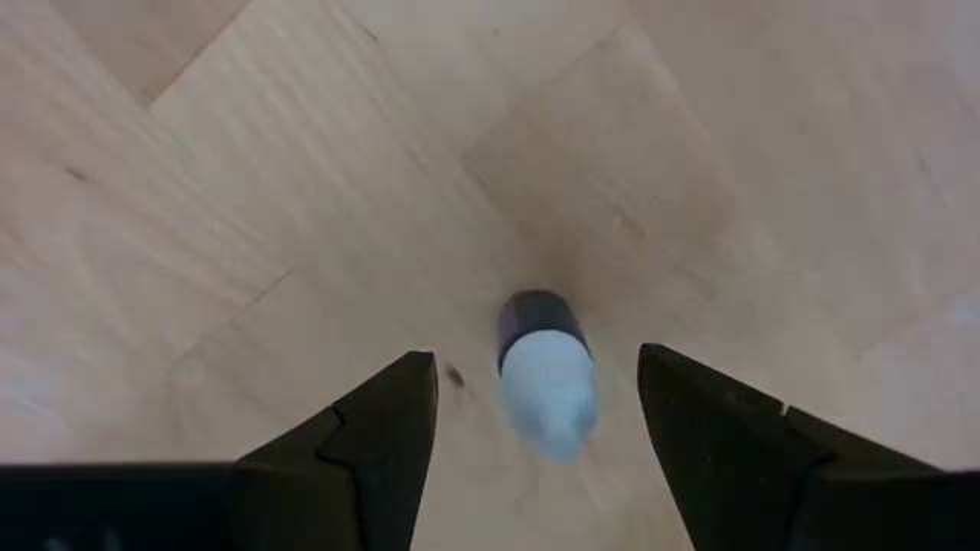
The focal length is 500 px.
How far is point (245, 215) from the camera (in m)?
0.11
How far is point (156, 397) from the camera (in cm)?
12.6
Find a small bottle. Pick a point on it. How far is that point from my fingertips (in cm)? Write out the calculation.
Where the fingertips would meet: at (540, 361), depth ≈ 10.9 cm
Small bottle: at (545, 365), depth ≈ 9.5 cm
Ahead = object depth - fingertip depth = 9.5 - 10.9 = -1.4 cm
Right of the fingertips ≈ 0.0 cm
Down from the fingertips ≈ -0.2 cm
Distance = sqrt(ahead^2 + right^2 + down^2) = sqrt((-1.4)^2 + 0.0^2 + (-0.2)^2) = 1.4 cm
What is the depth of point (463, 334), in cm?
12.1
